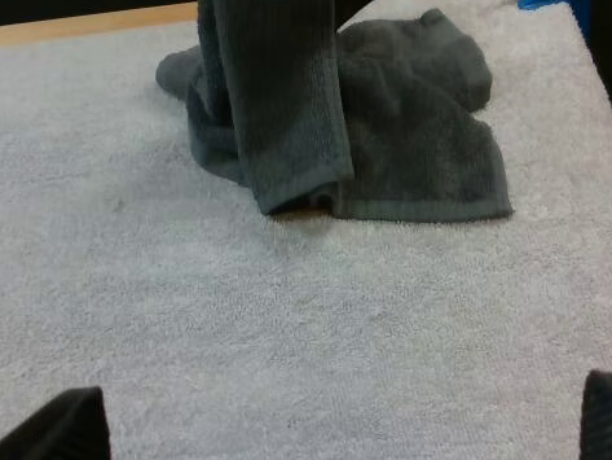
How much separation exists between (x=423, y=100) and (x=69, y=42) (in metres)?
0.341

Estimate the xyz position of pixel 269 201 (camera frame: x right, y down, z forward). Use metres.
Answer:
(-0.022, -0.017, 0.479)

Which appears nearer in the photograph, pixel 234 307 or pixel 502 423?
pixel 502 423

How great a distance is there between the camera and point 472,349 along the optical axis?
0.392m

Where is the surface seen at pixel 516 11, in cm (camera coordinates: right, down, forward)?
(16.1, -16.7, 61.6)

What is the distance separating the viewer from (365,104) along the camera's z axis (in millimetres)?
492

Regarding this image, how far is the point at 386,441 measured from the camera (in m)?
0.361

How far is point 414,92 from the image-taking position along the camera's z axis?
19.60 inches

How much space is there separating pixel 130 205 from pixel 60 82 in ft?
0.590

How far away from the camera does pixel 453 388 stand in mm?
377

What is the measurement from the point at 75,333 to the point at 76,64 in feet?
0.967

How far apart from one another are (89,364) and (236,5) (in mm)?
210

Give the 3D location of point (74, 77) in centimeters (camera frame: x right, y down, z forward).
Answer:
(-18.5, -12.2, 63.9)

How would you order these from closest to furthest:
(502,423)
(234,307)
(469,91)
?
(502,423) < (234,307) < (469,91)

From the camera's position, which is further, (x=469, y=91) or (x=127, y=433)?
(x=469, y=91)

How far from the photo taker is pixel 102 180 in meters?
0.536

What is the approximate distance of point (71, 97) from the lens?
24.29 inches

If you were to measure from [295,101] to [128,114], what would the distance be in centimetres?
17.3

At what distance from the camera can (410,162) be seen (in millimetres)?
475

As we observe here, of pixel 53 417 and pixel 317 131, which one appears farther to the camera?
pixel 317 131

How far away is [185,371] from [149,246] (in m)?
0.103

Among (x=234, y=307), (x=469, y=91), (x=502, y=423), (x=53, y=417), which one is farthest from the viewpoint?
(x=469, y=91)

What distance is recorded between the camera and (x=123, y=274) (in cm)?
46.7
